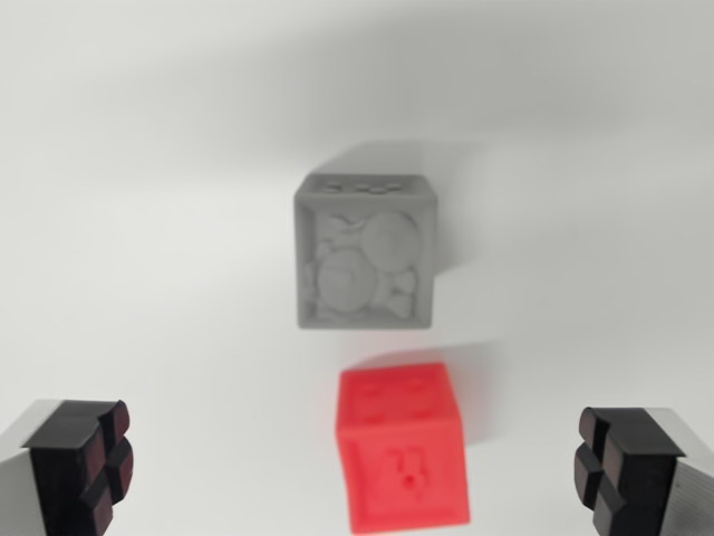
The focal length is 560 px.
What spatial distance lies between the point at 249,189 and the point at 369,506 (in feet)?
0.500

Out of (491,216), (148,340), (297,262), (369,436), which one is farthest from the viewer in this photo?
(148,340)

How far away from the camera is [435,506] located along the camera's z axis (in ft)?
0.820

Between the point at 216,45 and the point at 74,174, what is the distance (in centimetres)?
8.9

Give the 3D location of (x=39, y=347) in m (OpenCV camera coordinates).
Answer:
(-0.164, 0.039, 0.287)

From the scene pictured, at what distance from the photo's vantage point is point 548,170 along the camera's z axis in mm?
259

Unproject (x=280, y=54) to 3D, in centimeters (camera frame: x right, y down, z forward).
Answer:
(-3.7, -9.3, 24.5)

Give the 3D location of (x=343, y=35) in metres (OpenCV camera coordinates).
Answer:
(-0.010, -0.100, 0.242)

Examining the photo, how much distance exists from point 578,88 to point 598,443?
0.617 feet

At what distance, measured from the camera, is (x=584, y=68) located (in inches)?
9.67

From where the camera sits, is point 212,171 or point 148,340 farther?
point 148,340

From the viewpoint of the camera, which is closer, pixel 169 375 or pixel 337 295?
pixel 337 295

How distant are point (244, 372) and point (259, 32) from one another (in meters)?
0.162

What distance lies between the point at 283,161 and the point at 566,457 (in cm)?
21.2

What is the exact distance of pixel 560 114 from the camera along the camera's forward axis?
251mm

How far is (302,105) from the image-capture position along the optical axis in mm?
251

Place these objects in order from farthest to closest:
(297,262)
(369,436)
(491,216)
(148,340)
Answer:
(148,340)
(491,216)
(369,436)
(297,262)

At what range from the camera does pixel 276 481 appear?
309 millimetres

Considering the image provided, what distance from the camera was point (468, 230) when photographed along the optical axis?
0.267 meters

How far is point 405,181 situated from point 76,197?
0.501ft

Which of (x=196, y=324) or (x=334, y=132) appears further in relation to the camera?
(x=196, y=324)

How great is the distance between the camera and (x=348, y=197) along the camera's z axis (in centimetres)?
21.0

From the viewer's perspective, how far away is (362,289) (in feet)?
0.726
